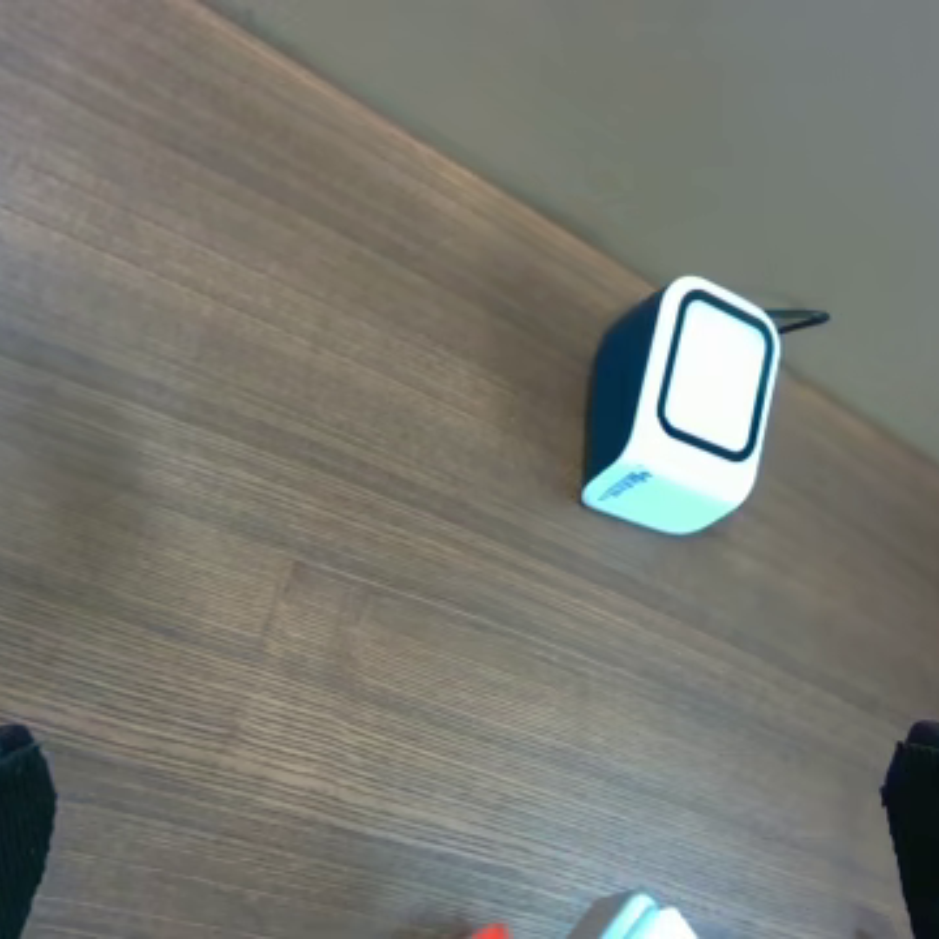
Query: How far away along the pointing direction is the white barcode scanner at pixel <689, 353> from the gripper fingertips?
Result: 14.4 inches
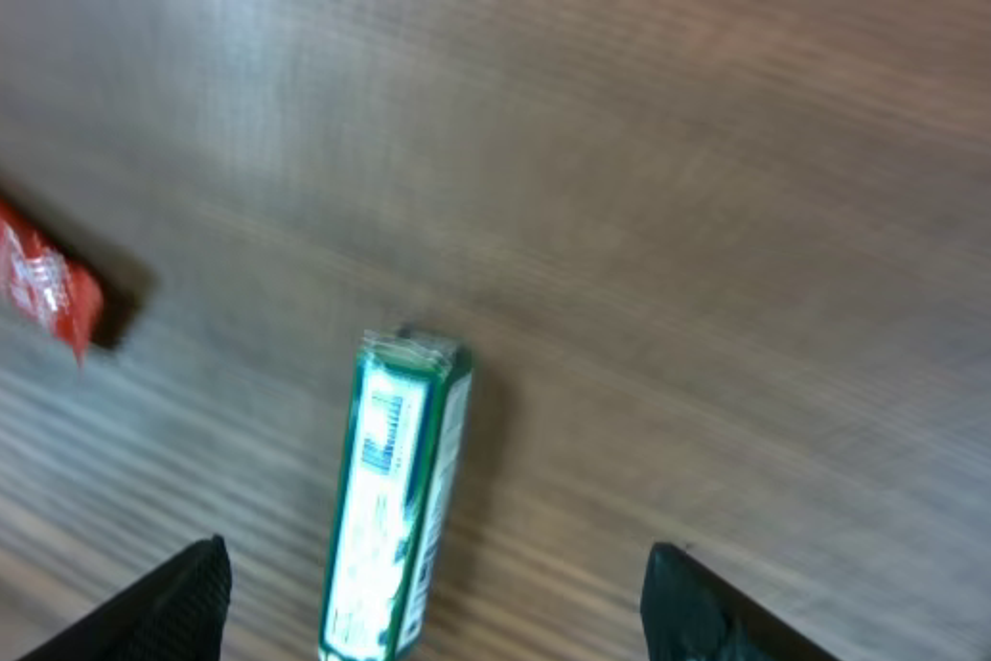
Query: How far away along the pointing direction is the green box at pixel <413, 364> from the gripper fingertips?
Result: 2.6 inches
